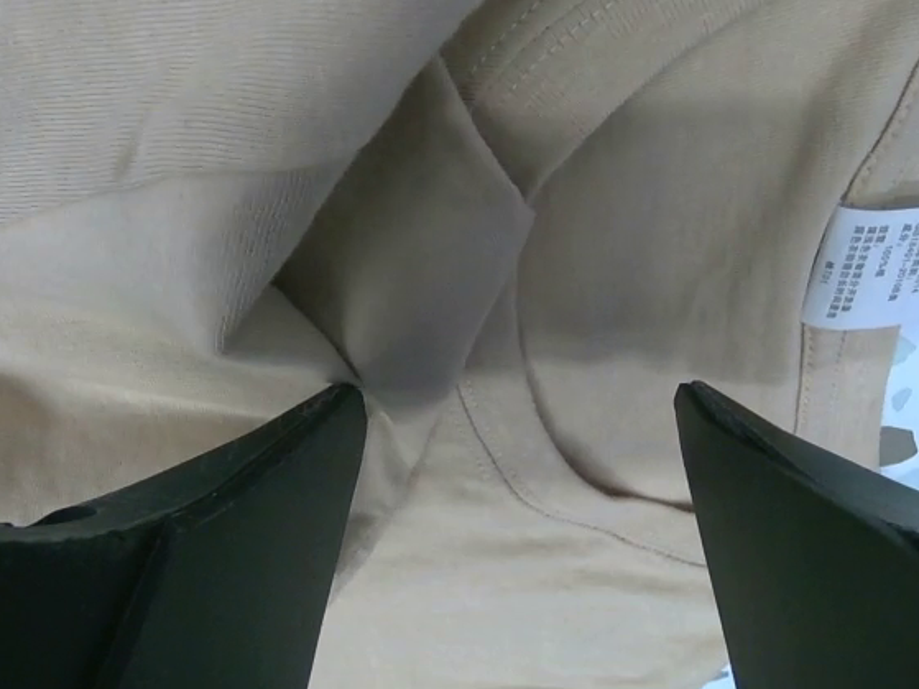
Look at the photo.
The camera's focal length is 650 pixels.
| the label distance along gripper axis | 19 millimetres. |
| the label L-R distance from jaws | Right by 81 millimetres. |
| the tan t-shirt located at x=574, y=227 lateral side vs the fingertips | Right. |
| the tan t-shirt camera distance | 136 millimetres. |
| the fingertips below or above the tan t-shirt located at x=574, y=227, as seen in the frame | Below. |
